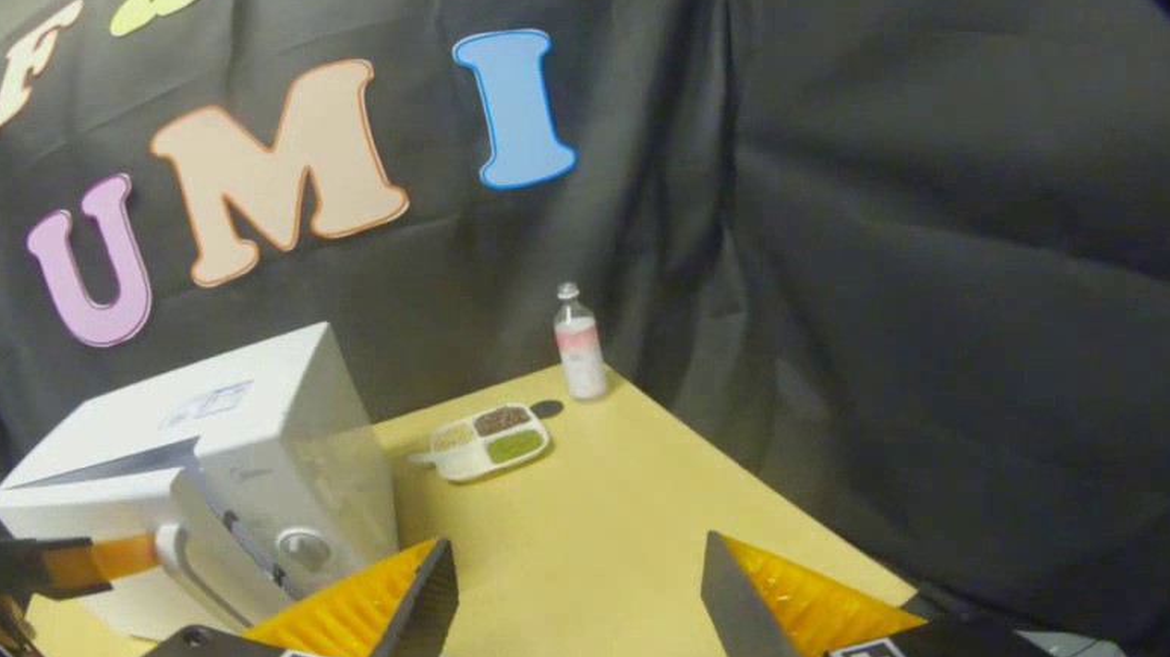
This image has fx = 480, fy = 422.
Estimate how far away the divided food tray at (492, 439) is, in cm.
69.1
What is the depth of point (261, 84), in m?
0.521
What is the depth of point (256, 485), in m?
0.296
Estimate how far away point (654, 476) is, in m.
0.542
